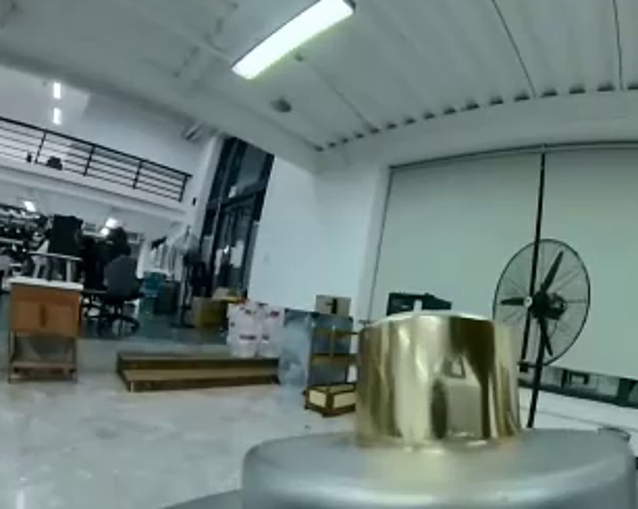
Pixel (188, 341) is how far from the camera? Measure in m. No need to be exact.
Approximately 3.73 meters.
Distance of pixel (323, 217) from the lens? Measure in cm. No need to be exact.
The depth is 419 centimeters.
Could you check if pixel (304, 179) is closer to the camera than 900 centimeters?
Yes
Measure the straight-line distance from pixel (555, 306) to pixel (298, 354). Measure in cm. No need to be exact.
Roughly 239 centimeters in a straight line.
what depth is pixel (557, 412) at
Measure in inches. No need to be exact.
I'd say 63 inches.
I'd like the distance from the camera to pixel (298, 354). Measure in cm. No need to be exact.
Around 309 centimeters.
